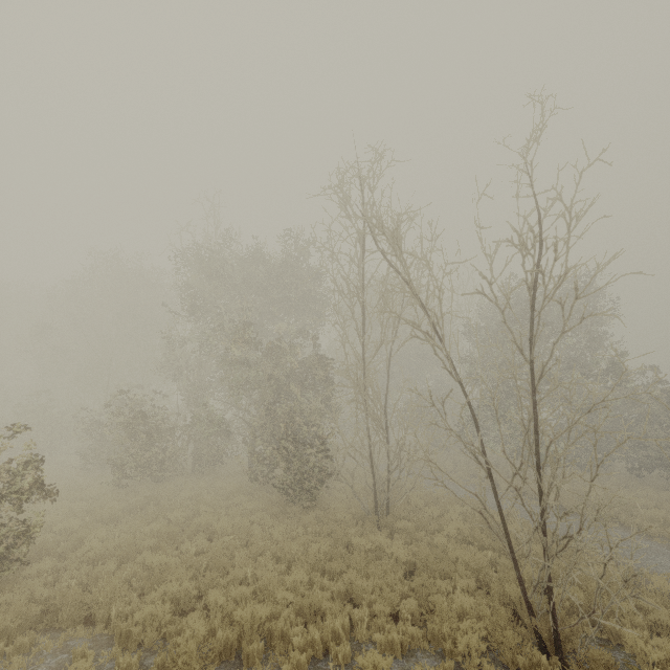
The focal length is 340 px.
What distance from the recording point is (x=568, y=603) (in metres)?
7.25

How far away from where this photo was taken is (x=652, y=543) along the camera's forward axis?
11.1m

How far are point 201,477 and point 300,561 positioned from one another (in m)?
12.0

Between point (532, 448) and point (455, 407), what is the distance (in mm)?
21222

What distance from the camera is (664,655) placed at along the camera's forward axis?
5.57 metres

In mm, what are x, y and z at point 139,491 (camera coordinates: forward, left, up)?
(15680, 9138, -7325)

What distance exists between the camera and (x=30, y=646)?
6074 millimetres

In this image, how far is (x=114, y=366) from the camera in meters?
32.5

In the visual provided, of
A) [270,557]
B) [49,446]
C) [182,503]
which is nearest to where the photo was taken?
[270,557]

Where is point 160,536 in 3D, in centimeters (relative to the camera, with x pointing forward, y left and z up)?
(1035, 539, -623)

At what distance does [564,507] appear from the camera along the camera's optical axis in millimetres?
14703

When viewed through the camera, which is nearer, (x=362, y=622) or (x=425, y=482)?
(x=362, y=622)

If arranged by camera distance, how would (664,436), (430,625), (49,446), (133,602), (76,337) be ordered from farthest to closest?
(76,337)
(49,446)
(664,436)
(133,602)
(430,625)

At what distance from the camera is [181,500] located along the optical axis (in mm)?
14070

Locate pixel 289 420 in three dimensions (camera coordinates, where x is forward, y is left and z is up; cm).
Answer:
(1478, 201, -376)

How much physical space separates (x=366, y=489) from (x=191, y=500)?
26.4 feet

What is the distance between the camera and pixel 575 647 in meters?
6.18

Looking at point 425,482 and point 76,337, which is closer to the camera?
point 425,482

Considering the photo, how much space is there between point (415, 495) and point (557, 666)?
27.7 ft

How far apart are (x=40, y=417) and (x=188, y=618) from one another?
22.9m

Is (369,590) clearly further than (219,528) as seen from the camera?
No

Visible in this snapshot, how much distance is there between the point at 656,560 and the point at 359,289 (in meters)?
12.0
